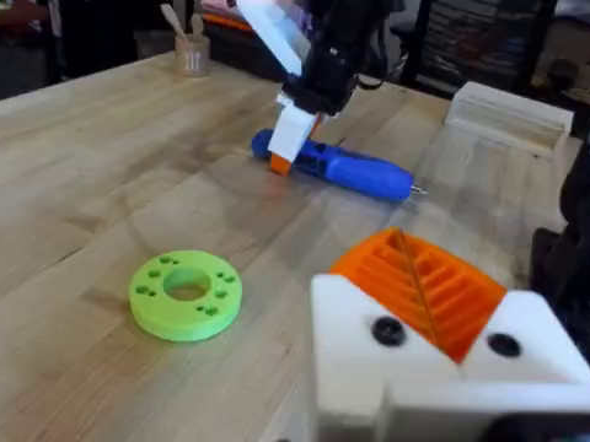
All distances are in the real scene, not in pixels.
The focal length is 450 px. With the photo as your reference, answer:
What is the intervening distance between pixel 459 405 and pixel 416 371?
0.066 feet

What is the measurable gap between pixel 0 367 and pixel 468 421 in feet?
1.063

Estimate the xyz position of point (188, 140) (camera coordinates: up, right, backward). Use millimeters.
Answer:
(108, -143, -601)

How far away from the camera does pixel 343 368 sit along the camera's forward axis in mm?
100

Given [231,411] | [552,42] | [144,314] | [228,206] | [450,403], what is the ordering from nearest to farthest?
[450,403] < [231,411] < [144,314] < [228,206] < [552,42]

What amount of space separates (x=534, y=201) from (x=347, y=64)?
0.335 meters

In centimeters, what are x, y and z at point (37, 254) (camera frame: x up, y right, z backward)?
(-3.0, -22.6, -38.8)

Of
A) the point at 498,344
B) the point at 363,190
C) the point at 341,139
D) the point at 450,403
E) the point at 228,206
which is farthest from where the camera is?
the point at 341,139

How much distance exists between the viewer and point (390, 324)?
113 millimetres

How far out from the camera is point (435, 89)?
69.96 inches

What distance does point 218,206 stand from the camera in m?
0.489

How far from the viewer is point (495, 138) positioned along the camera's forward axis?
771 millimetres

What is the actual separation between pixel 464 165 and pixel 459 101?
0.175 metres

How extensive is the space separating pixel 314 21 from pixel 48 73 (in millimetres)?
2361

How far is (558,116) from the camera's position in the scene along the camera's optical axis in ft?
2.500

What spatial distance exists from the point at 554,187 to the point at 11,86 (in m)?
2.651

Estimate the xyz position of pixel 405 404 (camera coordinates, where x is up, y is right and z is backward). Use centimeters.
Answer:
(-3.3, 2.0, -8.0)

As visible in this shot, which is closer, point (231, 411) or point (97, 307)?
point (231, 411)

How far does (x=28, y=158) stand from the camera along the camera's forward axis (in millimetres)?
506

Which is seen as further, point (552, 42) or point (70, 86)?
point (552, 42)

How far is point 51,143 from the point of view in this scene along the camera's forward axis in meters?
0.541

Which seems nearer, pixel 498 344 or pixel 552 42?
pixel 498 344

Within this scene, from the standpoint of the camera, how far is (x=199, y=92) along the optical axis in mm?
736
